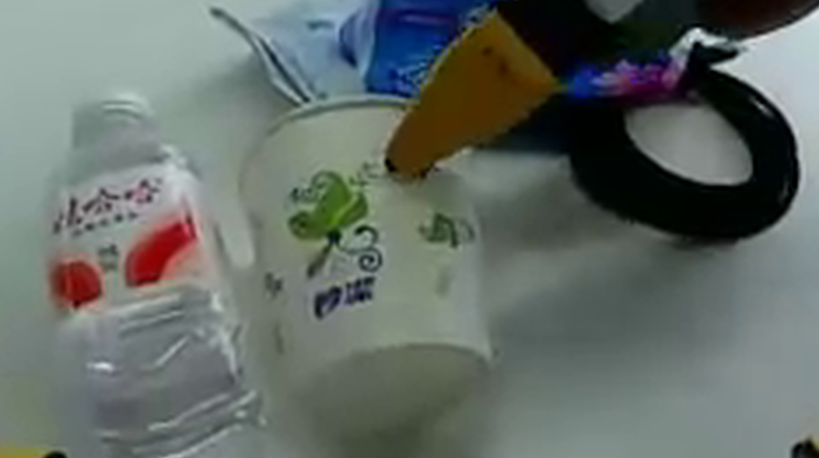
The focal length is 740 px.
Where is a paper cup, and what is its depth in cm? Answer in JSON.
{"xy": [372, 260], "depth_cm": 18.2}
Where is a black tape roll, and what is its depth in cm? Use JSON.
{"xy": [621, 176], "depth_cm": 27.7}
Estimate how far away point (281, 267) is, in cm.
19.1
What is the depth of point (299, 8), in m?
0.358
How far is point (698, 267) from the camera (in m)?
0.254
